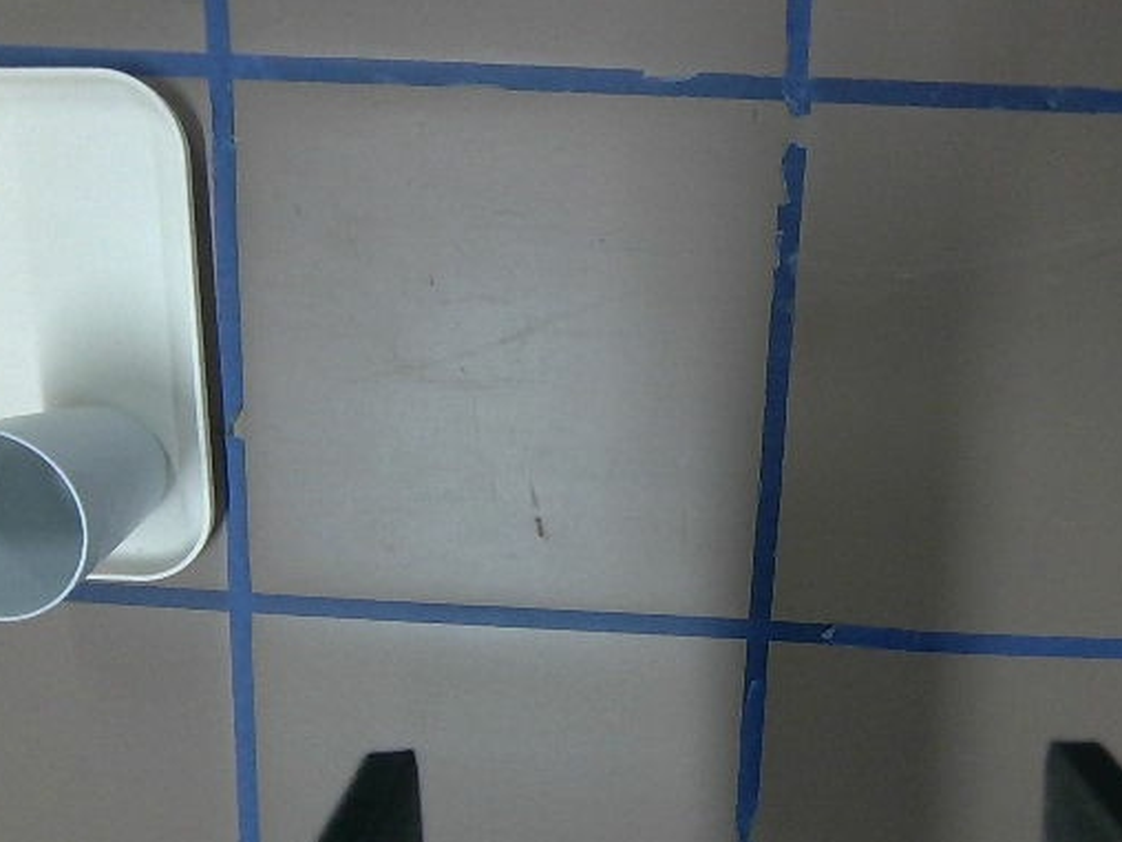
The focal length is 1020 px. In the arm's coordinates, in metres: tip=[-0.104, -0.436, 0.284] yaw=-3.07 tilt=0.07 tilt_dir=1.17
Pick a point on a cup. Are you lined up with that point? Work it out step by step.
Cup: at (38, 496)
Spot straight below the gripper: (699, 418)
Offset right in the image ≈ -0.287 m
Offset up in the image ≈ -0.026 m
Image right, in the arm's axes = (cos(yaw), sin(yaw)) = (cos(-3.07), sin(-3.07)) = (-0.997, -0.072)
Image up, in the arm's axes = (-sin(yaw), cos(yaw)) = (0.072, -0.997)
Move = offset right · image right + offset up · image up = -0.287 · (-0.997, -0.072) + (-0.026) · (0.072, -0.997) = (0.284, 0.047) m
Target = tip + move = (-0.104, -0.436) + (0.284, 0.047) = (0.180, -0.389) m
Distance to move = √(0.284² + 0.047²) = 0.288 m
Lined up (within 0.02 m)? 0.288 ≥ 0.02, so no
